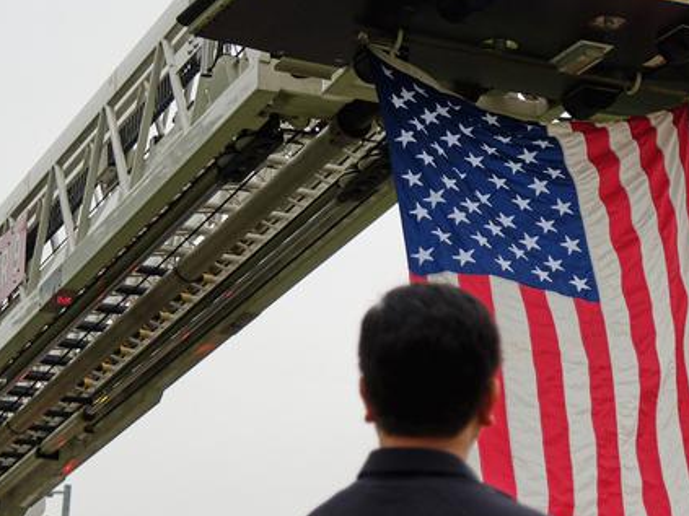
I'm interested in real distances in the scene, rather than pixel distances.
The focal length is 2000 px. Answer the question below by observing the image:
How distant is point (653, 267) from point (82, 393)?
6.16m

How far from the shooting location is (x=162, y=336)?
44.1ft

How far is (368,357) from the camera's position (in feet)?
9.77

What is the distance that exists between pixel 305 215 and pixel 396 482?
8.92 m

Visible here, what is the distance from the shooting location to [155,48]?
11574 mm

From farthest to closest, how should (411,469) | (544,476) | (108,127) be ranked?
(108,127) > (544,476) > (411,469)

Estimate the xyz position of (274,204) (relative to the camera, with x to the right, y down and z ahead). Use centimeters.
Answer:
(-40, -31, 1146)

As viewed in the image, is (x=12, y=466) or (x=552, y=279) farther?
(x=12, y=466)

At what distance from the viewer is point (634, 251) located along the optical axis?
357 inches

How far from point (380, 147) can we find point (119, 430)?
460 cm

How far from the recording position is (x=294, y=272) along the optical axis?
12457 millimetres

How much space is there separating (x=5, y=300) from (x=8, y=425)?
1.48 m

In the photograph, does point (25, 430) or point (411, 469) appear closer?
point (411, 469)

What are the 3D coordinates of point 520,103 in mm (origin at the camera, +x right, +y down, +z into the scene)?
(825, -726, 9392)

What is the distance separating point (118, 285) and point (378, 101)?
11.3 feet

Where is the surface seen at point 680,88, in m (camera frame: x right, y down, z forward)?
(1.58, -0.80, 9.40)

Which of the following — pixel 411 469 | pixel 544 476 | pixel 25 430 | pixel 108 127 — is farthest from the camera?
pixel 25 430

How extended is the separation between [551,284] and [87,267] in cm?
429

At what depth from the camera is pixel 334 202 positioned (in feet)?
37.9

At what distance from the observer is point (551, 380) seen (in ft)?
27.5

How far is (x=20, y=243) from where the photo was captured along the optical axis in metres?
13.4

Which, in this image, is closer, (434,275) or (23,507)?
(434,275)

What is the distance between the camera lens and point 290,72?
9.73 meters
